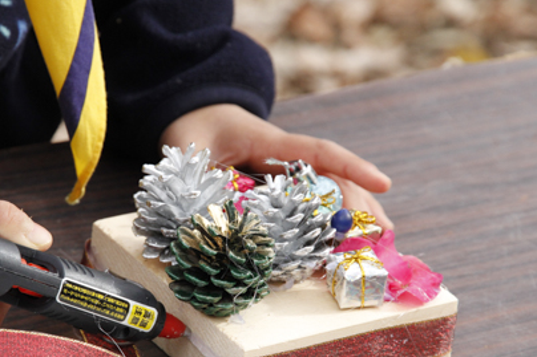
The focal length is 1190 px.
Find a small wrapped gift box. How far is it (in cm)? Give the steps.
Location: (356, 279)
Edges: (330, 256), (383, 300)
Size in the image = sqrt((383 - 330)**2 + (300 - 256)**2) = 69 px
Actual size ~ 3.1 cm
Distance from the camera = focal length * actual size / size in the image = 1190 * 3.1 / 69 = 53.5 cm
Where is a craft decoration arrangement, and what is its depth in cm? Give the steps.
Location: (266, 236)
Edges: (136, 205), (441, 279)
Size in the image = sqrt((441 - 136)**2 + (279 - 205)**2) = 314 px
Actual size ~ 14.2 cm
Distance from the camera = focal length * actual size / size in the image = 1190 * 14.2 / 314 = 53.8 cm
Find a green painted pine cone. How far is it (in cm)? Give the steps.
Location: (221, 262)
Edges: (200, 309), (247, 211)
Size in the image = sqrt((247 - 200)**2 + (309 - 211)**2) = 109 px
Actual size ~ 4.7 cm
Distance from the camera = focal length * actual size / size in the image = 1190 * 4.7 / 109 = 51.3 cm
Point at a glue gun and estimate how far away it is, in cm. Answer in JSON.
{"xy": [35, 282], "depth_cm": 50.3}
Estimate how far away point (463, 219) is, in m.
0.65
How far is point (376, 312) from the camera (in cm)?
52.9
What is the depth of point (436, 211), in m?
0.66
